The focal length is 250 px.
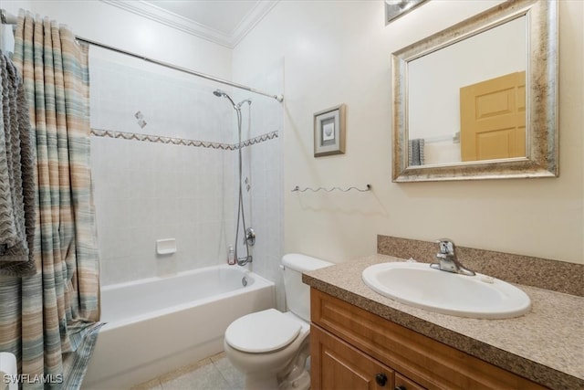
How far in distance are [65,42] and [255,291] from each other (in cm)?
195

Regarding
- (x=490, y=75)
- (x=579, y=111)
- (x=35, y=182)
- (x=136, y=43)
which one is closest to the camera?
(x=579, y=111)

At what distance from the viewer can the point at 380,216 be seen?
132 cm

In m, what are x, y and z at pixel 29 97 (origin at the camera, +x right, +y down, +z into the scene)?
(-1.31, -0.49, 1.27)

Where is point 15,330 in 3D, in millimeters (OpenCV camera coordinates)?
(-1258, 615, 1156)

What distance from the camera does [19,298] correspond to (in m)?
1.17

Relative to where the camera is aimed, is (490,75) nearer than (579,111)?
No

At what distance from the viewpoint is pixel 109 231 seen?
6.73 ft

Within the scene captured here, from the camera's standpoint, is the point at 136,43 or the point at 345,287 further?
the point at 136,43

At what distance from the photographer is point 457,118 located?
105cm

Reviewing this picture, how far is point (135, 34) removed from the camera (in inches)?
85.9

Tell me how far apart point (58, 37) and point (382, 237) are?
6.66ft

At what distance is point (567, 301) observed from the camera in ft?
2.41

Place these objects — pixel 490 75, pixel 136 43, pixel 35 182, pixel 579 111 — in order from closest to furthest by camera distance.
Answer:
pixel 579 111 → pixel 490 75 → pixel 35 182 → pixel 136 43

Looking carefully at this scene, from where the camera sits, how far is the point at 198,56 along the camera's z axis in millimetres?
2516

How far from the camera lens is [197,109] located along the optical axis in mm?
2482

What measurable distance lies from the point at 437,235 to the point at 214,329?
157 centimetres

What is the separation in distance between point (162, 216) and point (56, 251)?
102 cm

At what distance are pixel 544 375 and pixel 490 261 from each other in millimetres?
543

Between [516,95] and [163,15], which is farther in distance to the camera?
[163,15]

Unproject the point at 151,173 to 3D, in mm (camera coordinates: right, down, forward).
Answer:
(-1235, -193, 2236)

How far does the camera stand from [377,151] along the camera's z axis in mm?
1333

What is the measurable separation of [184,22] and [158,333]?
259cm
